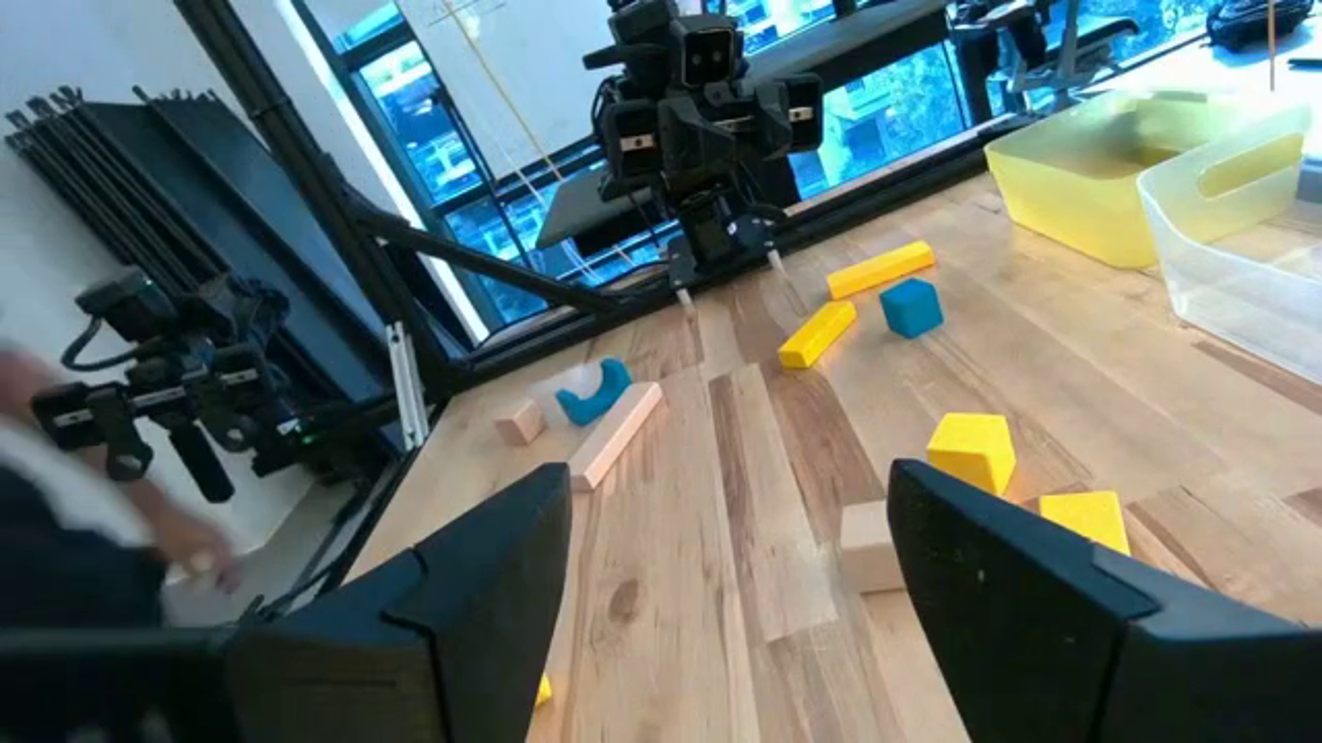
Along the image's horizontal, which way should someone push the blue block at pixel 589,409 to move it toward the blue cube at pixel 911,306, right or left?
Right.
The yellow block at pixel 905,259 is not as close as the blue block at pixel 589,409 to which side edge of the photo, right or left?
Left.
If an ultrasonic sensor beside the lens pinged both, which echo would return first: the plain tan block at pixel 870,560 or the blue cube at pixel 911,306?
The plain tan block.
